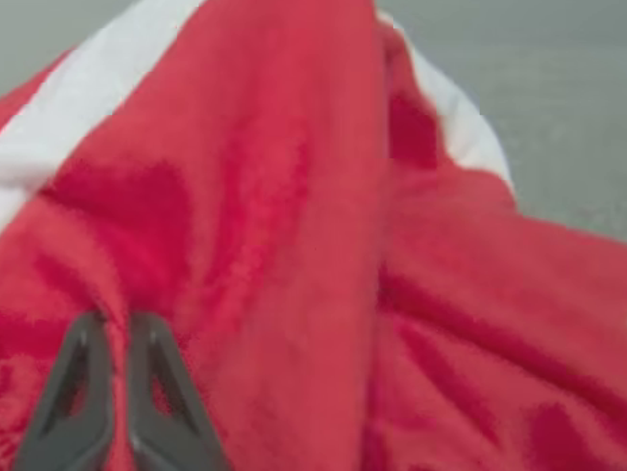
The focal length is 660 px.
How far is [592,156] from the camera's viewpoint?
0.242m

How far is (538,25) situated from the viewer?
1.918 ft

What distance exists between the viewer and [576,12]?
57.5cm

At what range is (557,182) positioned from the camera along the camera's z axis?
9.15 inches

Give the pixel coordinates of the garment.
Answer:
[297,215]

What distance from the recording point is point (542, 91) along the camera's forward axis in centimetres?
27.3

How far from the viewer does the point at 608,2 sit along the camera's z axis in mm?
568
